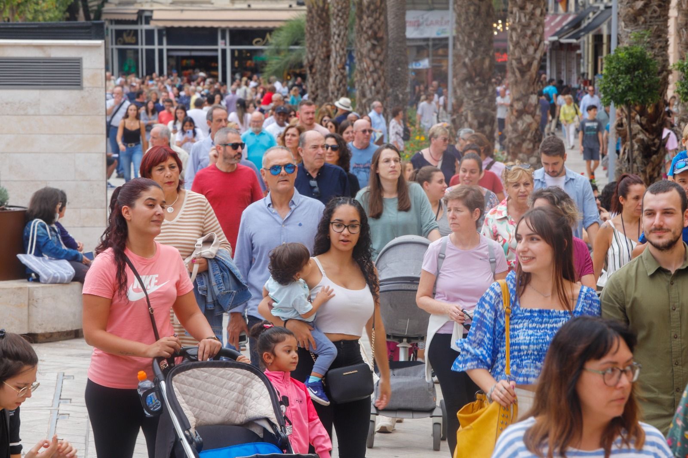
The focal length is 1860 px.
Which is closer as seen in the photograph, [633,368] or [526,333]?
[633,368]

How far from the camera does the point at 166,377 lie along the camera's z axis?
8.73 metres

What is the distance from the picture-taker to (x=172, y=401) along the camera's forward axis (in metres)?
8.25

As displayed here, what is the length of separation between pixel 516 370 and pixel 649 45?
17623 mm

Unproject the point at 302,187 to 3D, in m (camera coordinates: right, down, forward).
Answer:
(-0.38, -0.39, 17.06)

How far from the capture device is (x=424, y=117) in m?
66.6

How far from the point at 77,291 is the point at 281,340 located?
9.63 meters

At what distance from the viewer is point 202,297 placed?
491 inches

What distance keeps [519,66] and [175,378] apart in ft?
65.2

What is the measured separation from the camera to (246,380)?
8898 millimetres

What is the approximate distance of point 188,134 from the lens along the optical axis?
35.2 metres

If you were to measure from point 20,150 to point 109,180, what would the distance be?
22157mm

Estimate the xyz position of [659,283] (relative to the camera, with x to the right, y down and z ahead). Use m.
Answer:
(1.43, 0.25, 8.40)

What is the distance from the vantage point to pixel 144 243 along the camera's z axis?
930 cm

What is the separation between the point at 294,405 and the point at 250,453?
1.17 meters

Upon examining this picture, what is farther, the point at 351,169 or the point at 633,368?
the point at 351,169

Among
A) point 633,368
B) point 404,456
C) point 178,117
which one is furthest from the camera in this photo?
point 178,117

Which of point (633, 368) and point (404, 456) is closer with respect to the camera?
point (633, 368)

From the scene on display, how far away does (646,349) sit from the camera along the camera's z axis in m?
8.43

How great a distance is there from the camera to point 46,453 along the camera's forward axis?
7723 mm

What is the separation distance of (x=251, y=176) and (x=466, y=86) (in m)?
19.4

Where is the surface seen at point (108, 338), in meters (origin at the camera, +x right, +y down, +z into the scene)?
(-1.12, 0.52, 8.82)

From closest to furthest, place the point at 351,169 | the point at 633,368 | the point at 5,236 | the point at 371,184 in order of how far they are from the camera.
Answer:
1. the point at 633,368
2. the point at 371,184
3. the point at 5,236
4. the point at 351,169
